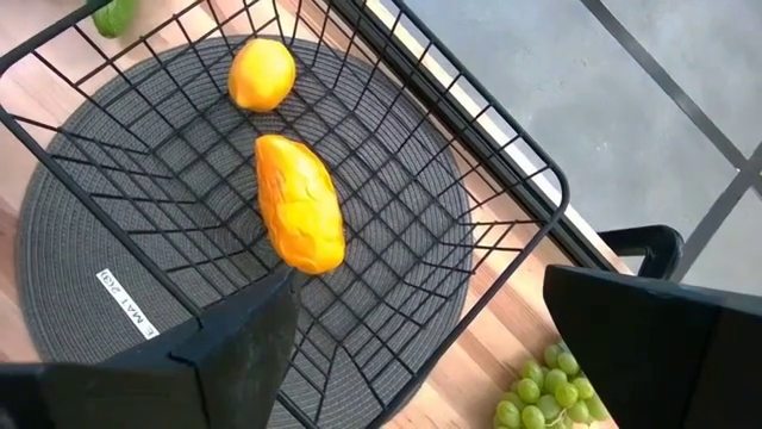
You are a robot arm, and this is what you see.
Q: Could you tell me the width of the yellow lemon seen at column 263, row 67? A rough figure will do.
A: 51 millimetres
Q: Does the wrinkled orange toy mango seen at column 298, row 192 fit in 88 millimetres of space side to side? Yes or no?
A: yes
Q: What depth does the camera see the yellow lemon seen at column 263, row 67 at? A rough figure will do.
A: 318 millimetres
